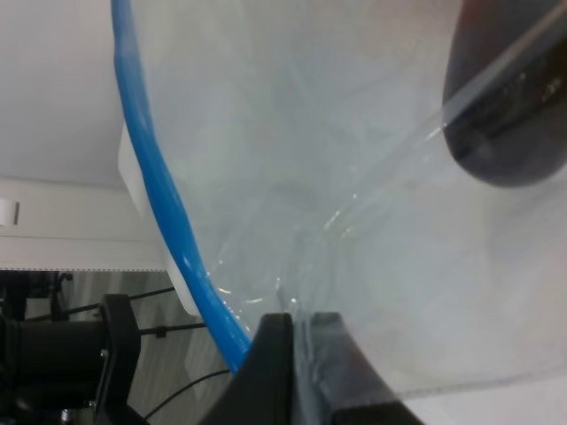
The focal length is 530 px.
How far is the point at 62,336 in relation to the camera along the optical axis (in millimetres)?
584

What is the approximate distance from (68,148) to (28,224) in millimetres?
656

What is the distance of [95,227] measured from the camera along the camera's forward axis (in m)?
1.594

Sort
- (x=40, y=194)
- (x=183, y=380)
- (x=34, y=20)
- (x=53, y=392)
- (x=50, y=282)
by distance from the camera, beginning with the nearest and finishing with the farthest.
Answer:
(x=53, y=392) < (x=34, y=20) < (x=40, y=194) < (x=183, y=380) < (x=50, y=282)

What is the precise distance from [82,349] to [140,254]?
1140 mm

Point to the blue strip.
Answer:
(159, 204)

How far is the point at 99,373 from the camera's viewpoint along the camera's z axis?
599 mm

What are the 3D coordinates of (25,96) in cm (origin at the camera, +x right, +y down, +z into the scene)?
(-41.8, -19.4, 88.0)

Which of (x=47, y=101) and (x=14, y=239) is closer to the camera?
(x=47, y=101)

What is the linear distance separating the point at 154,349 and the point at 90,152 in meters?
2.523

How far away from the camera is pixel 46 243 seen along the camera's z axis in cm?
155.9

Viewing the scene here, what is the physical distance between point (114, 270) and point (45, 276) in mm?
6647

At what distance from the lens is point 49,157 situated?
0.959 metres

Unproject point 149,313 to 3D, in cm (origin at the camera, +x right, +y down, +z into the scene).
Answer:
(-77.7, 57.6, 315.2)

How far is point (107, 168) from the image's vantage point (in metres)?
1.004

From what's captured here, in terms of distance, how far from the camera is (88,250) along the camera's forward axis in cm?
162.2

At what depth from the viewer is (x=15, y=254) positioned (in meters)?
1.538
